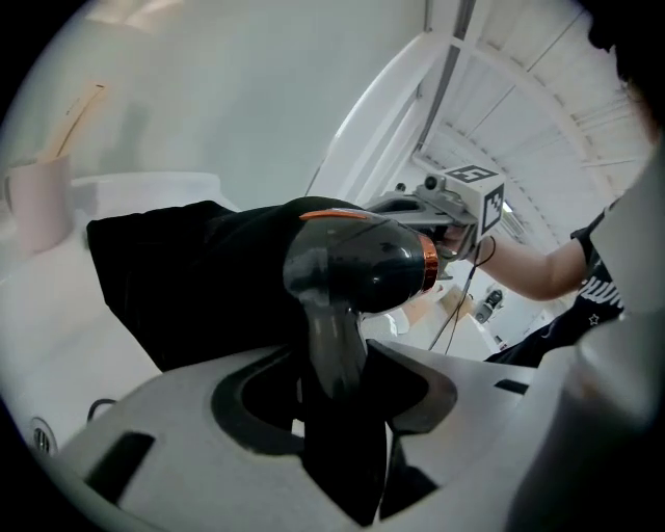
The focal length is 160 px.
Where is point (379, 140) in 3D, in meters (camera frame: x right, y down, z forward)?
(0.349, -0.917, 0.956)

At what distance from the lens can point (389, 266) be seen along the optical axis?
0.320 ft

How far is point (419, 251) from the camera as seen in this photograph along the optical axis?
0.104 m

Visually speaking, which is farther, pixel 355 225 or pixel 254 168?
pixel 254 168

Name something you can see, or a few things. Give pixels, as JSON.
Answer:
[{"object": "bag", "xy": [178, 280]}]

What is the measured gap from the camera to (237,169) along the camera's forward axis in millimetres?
464

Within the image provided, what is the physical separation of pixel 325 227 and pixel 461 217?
146 mm

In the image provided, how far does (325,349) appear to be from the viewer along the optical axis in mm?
83

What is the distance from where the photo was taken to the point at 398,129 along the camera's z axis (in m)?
1.430

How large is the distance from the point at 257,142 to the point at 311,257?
62.5 cm

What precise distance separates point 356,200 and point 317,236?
5.955 ft

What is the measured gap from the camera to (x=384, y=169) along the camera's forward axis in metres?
1.698

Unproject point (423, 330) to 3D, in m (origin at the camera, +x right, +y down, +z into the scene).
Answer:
(1.815, 1.324, 2.746)

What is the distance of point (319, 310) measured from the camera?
91 millimetres

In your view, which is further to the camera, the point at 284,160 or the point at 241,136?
the point at 284,160

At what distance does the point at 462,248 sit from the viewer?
0.152 m

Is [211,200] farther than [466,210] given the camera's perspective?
Yes

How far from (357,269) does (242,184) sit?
25.91 inches
